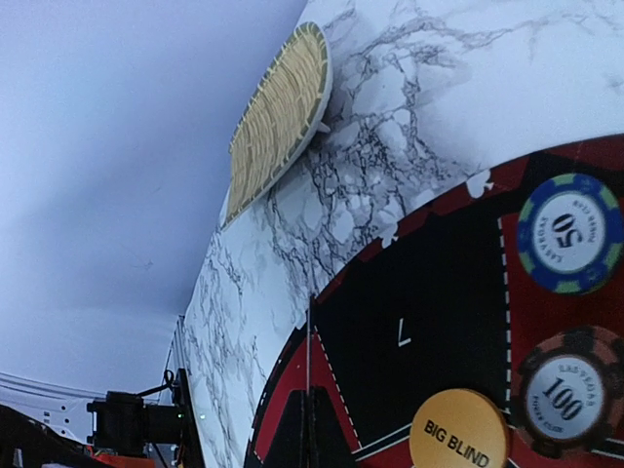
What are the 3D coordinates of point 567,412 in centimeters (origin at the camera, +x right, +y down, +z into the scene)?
(7.9, 5.4, 6.9)

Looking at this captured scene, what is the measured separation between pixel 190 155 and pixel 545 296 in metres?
0.477

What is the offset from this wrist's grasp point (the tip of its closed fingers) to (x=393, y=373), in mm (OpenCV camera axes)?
(43, 19, 60)

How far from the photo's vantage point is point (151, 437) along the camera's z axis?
1.285 feet

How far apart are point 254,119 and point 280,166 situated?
6.15 inches

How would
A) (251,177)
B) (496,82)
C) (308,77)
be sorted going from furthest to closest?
(251,177) > (308,77) > (496,82)

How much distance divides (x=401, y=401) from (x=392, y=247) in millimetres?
81

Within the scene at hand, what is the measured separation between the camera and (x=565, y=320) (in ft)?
0.298

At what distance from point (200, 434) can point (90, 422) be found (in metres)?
0.155

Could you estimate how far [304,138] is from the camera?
0.745ft

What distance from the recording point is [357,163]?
0.225m

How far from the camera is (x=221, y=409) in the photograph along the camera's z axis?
337 mm

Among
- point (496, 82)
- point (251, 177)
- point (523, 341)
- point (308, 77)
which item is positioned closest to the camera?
point (523, 341)

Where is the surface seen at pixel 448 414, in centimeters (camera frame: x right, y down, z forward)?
(6.0, 7.7, 11.7)

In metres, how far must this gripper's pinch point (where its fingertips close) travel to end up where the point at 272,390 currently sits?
0.175

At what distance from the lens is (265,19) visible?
1.352 feet

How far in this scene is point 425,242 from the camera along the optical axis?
0.158 m

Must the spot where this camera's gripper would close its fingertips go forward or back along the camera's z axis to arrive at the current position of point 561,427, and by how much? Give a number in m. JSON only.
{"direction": "back", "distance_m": 0.025}

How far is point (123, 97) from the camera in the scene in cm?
39.8

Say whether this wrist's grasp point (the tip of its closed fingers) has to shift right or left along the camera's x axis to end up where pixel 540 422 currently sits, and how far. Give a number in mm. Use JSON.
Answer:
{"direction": "right", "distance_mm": 73}

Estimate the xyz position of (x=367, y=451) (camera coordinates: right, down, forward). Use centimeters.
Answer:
(3.4, 11.8, 15.2)

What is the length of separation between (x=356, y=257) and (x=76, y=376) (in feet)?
2.445

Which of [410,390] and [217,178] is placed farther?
[217,178]

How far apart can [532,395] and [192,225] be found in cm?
52.4

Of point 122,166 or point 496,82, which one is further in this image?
point 122,166

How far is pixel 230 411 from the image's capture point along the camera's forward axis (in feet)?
1.034

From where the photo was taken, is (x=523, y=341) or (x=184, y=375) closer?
(x=523, y=341)
